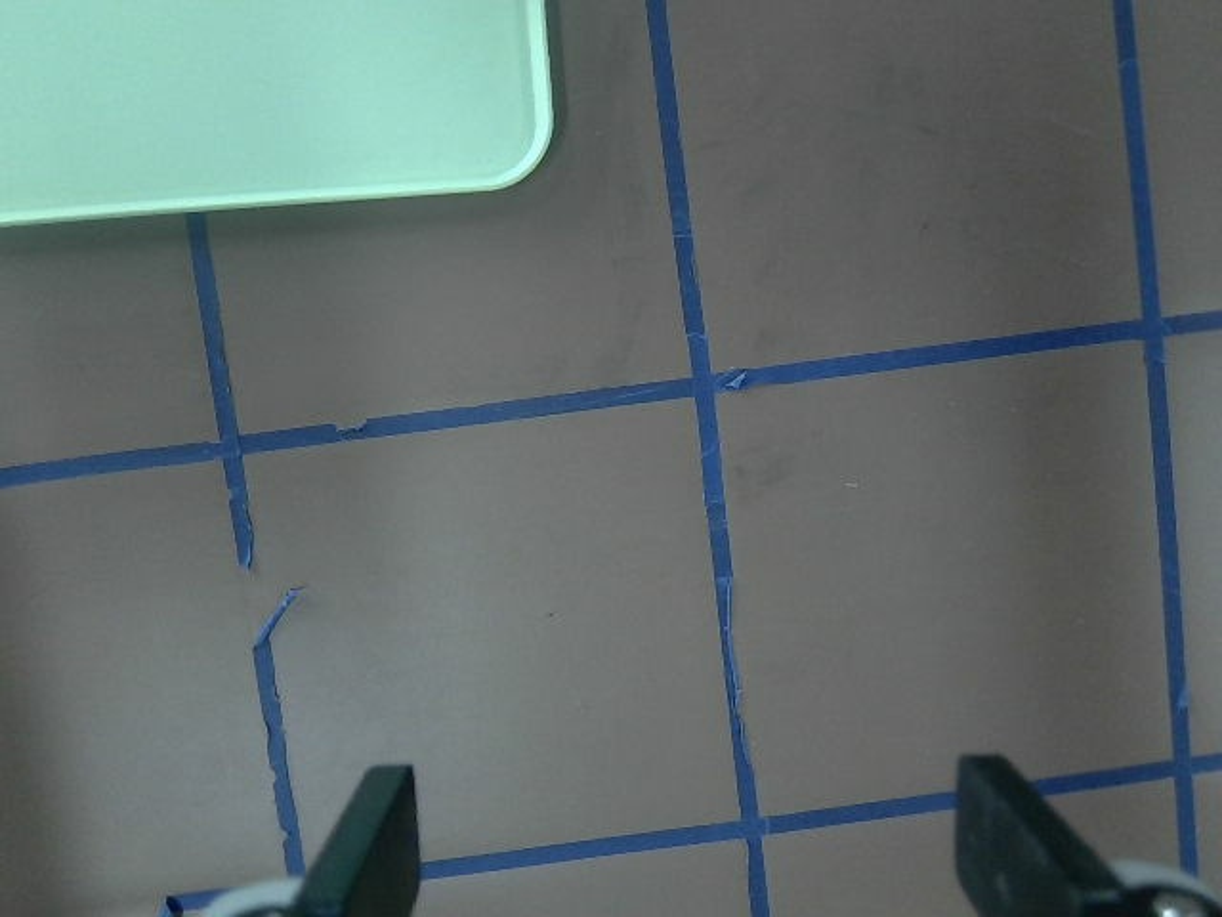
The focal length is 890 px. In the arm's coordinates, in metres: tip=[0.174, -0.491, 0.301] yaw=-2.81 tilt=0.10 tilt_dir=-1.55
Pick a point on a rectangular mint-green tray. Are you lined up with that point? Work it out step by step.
Rectangular mint-green tray: at (142, 106)
Spot straight below the gripper: (626, 566)
Error right in the picture ≈ -0.234 m
Error up in the picture ≈ 0.236 m
Picture right, in the arm's axes = (cos(yaw), sin(yaw)) = (cos(-2.81), sin(-2.81)) = (-0.946, -0.326)
Picture up, in the arm's axes = (-sin(yaw), cos(yaw)) = (0.326, -0.946)
Move = error right × picture right + error up × picture up = -0.234 × (-0.946, -0.326) + 0.236 × (0.326, -0.946) = (0.298, -0.147) m
Target = tip + move = (0.174, -0.491) + (0.298, -0.147) = (0.472, -0.638) m
Distance to move = √(0.298² + (-0.147)²) = 0.332 m
Lined up (within 0.02 m)? 0.332 ≥ 0.02, so no
